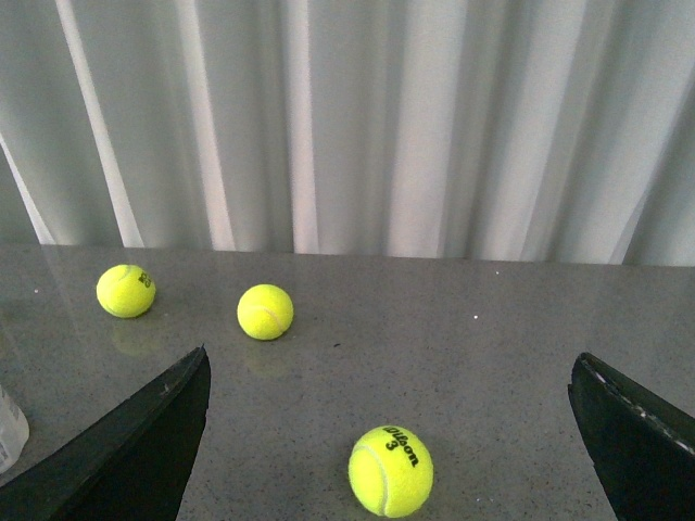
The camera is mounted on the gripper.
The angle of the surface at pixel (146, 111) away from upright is 4°.
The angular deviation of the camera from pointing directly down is 61°.
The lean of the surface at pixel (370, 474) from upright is 33°.
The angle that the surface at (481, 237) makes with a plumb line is 3°.
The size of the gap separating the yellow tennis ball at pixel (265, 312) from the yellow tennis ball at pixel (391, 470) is 201 mm.
